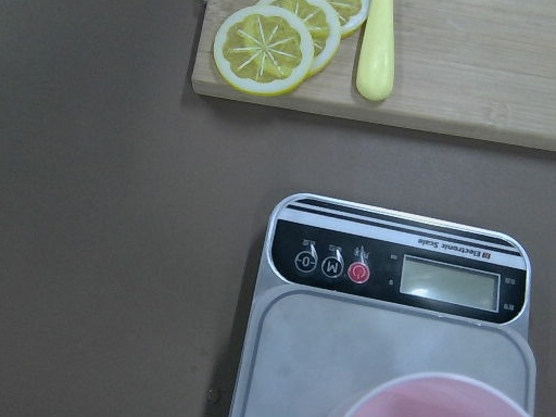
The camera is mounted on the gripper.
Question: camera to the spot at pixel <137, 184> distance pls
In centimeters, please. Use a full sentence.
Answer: The spot at pixel <137, 184> sits 29.7 cm from the camera.

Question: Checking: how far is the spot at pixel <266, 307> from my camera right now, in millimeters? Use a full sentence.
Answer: The spot at pixel <266, 307> lies at roughly 246 mm from the camera.

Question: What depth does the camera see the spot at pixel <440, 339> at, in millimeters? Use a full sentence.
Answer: Looking through the camera, the spot at pixel <440, 339> is about 246 mm away.

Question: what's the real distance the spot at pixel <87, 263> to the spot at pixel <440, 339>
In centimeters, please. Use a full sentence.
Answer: The segment joining the spot at pixel <87, 263> and the spot at pixel <440, 339> has a length of 19.2 cm.

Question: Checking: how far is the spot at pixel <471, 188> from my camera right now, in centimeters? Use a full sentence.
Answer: Along the camera's viewing axis, the spot at pixel <471, 188> is 31.0 cm out.

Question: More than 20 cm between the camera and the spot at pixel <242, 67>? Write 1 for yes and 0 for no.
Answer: 1

